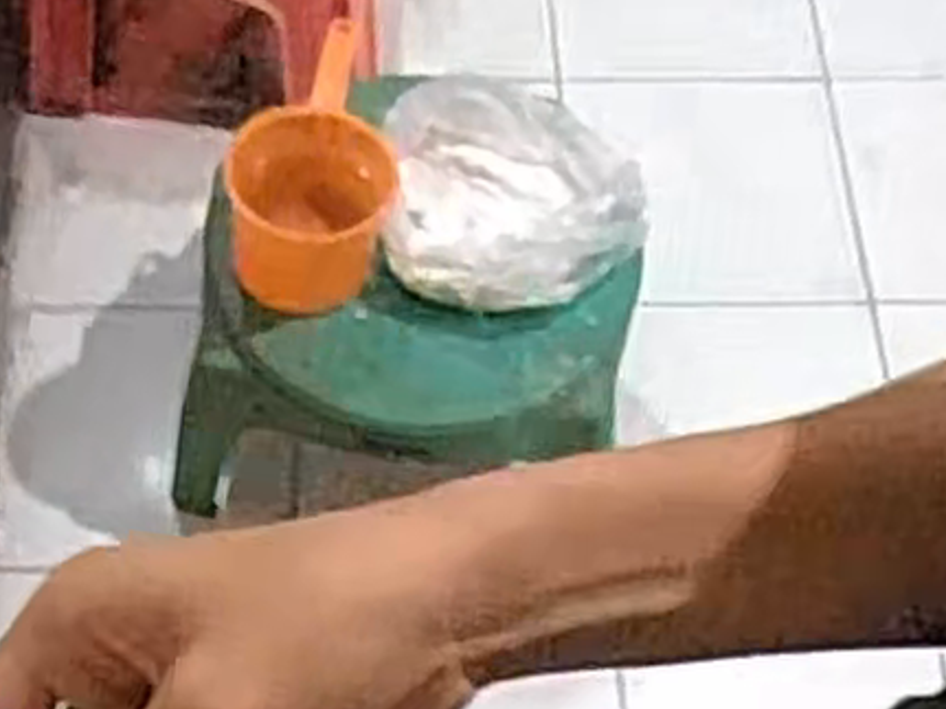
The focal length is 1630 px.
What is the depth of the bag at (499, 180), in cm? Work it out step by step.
Edge pixels: (387, 219), (647, 219)
True size ≈ 22.3 cm
Size in the image = 647 - 387 = 260 px
Distance = focal length × true size / size in the image = 1630 × 22.3 / 260 = 139.8 cm
